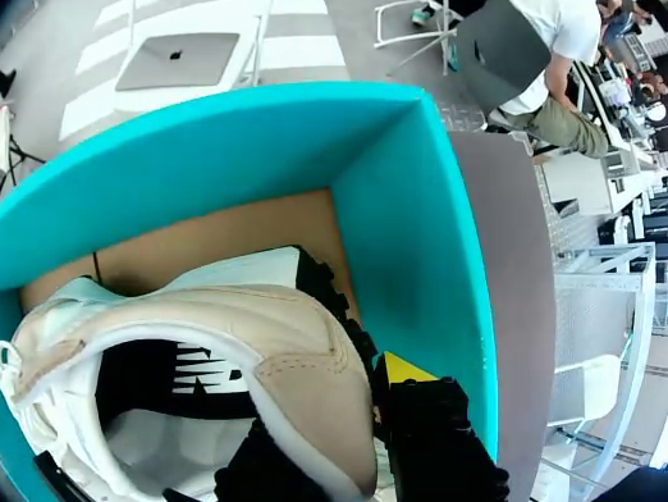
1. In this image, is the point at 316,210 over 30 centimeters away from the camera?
nope
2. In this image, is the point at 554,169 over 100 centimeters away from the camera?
yep
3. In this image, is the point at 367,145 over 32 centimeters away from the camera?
nope
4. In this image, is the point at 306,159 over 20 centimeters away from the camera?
nope
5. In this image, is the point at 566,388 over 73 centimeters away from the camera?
yep
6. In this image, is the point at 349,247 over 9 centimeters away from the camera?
yep
